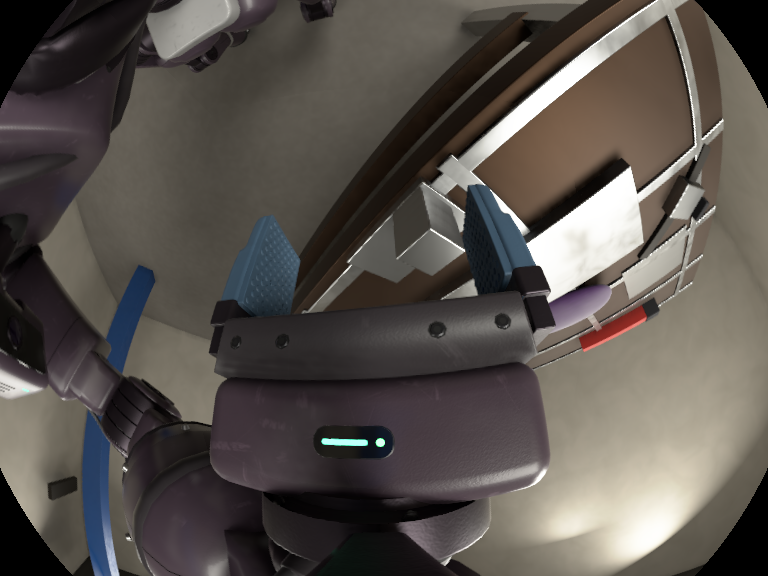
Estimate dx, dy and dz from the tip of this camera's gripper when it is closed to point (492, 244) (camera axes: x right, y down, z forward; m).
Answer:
(0.045, 0.016, -0.041)

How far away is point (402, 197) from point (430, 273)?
92 mm

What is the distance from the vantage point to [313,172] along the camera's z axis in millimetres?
1109

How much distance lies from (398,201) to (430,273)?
9.2 cm

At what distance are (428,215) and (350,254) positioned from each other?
0.156 metres

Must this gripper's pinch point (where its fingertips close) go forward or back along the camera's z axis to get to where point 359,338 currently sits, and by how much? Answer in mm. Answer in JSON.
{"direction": "back", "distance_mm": 62}

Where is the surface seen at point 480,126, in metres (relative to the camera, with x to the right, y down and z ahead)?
(0.096, -0.161, 0.207)

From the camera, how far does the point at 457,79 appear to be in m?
0.421

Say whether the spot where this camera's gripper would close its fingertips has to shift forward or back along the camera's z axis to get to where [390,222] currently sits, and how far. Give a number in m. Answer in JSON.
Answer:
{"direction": "forward", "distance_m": 0.169}

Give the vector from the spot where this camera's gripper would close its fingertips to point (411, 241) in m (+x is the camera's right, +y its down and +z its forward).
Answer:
(0.031, -0.011, 0.105)

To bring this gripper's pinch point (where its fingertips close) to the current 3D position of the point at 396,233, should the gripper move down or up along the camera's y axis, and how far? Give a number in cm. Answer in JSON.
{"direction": "up", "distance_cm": 2.4}

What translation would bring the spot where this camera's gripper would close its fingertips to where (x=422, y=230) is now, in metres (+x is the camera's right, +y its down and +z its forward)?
(0.040, -0.019, 0.096)

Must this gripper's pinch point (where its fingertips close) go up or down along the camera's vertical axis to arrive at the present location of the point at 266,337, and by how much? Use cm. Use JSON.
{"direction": "down", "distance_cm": 4.7}

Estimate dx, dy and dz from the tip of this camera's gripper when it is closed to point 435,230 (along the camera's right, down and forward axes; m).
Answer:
(0.051, -0.018, 0.090)

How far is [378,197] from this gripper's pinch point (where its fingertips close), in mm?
213

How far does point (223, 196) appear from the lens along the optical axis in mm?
1153

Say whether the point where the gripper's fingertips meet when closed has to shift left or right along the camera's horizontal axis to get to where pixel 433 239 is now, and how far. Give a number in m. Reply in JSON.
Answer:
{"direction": "right", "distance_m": 0.051}

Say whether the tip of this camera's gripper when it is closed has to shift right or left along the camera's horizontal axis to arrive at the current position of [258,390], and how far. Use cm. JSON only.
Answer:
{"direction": "left", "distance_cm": 2.8}

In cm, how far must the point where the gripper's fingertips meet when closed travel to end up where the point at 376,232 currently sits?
18.6

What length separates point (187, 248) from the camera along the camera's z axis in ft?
4.729
